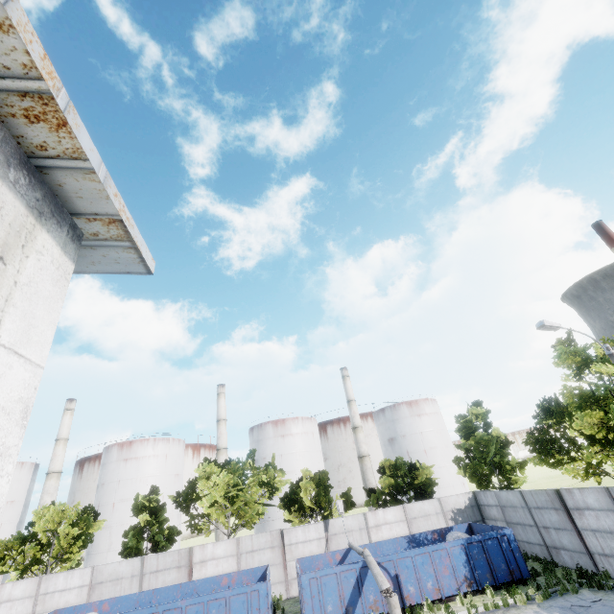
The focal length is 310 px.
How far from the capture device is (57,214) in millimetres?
2430

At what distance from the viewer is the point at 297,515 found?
22656mm

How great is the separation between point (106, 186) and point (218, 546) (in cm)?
2575

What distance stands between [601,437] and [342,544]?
1708cm

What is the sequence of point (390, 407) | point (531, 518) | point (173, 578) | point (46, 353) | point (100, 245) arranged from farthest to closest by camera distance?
point (390, 407) → point (173, 578) → point (531, 518) → point (100, 245) → point (46, 353)

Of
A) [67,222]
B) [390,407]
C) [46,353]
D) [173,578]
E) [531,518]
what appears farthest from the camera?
[390,407]

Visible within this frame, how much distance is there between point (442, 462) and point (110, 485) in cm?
5354

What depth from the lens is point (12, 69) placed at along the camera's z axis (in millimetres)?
1728

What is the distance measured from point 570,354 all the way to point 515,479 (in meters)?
12.9

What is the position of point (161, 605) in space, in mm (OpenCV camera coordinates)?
(-6713, 13803, 14180)

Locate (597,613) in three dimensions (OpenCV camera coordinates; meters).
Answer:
(11.20, 11.83, 11.85)

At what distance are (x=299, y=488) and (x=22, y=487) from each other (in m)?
54.2

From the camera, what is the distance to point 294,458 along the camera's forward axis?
167 ft

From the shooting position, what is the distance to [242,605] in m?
14.4

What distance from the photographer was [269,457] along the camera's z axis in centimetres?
5134

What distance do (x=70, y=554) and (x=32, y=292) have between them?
32.8 m

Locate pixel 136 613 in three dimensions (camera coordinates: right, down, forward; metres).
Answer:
(-7.75, 13.95, 13.98)

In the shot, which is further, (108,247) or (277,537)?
(277,537)

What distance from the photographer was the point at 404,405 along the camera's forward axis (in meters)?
57.4

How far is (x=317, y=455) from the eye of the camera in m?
53.6

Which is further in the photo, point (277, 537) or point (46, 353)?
point (277, 537)

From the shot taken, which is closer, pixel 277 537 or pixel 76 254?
pixel 76 254

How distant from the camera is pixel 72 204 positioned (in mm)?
2516
